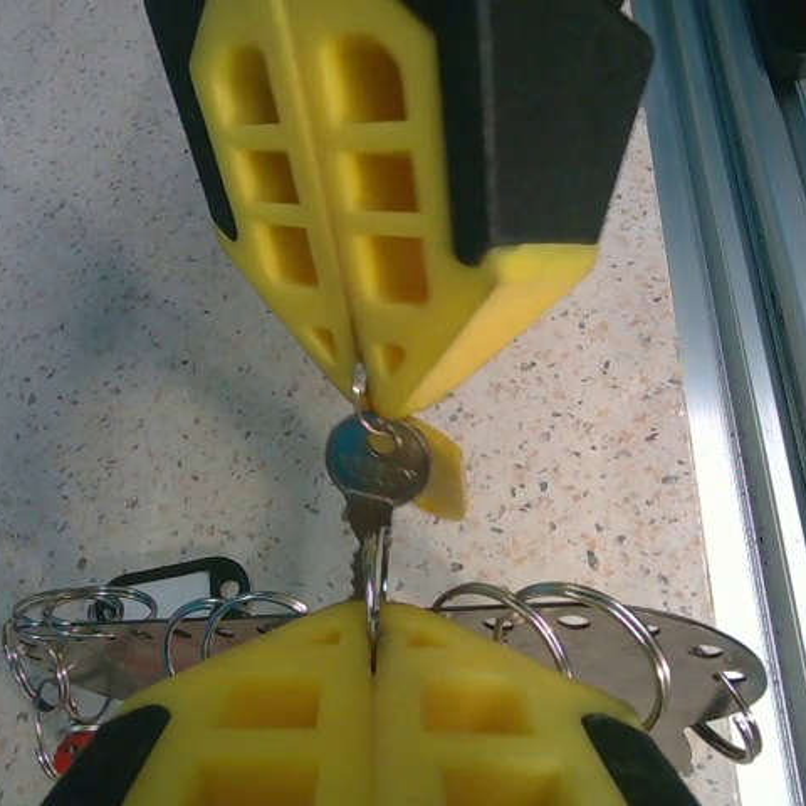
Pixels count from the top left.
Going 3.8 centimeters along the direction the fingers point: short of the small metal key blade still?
No.
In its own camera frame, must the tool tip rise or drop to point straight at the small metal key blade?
Up.
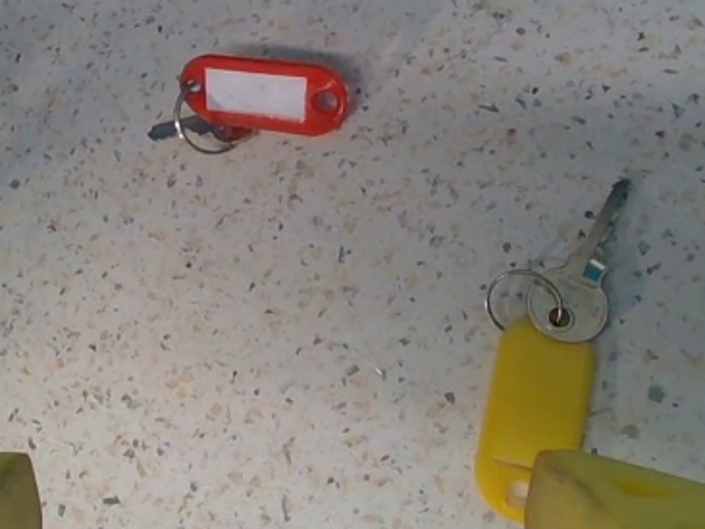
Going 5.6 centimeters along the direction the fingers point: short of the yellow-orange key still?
Yes.
